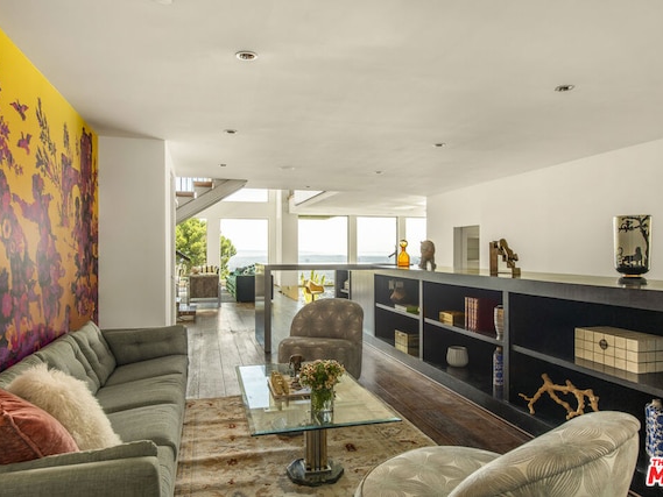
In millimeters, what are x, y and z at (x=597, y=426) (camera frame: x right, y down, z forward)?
(742, 498, 1355)

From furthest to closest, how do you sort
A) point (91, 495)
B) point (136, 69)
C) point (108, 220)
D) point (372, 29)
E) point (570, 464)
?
point (108, 220) > point (136, 69) > point (372, 29) > point (91, 495) > point (570, 464)

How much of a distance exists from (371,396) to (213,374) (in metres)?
2.71

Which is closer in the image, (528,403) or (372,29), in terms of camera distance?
(372,29)

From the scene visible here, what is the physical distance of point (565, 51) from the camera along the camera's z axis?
265cm

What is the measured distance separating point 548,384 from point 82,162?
4023 mm

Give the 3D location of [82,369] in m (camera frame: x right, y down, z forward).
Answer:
(-1.56, 0.76, 3.02)

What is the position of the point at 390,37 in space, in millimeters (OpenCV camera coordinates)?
(306, -1086, 2495)

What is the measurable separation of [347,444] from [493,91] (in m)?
2.61

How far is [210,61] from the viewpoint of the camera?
110 inches

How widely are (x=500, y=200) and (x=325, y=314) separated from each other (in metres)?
3.85

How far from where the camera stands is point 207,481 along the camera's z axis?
9.03 feet

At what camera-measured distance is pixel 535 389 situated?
370 centimetres

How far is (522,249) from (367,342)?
2575mm

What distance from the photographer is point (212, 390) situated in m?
4.60

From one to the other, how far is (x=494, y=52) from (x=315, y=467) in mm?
2569

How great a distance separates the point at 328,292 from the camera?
542 inches

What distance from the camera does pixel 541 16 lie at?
2.26 metres

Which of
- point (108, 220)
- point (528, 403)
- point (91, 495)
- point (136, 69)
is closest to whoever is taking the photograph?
point (91, 495)

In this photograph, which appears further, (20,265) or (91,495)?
(20,265)

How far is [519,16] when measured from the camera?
2.26 metres

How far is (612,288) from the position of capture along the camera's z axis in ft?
8.94

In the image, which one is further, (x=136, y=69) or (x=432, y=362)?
(x=432, y=362)
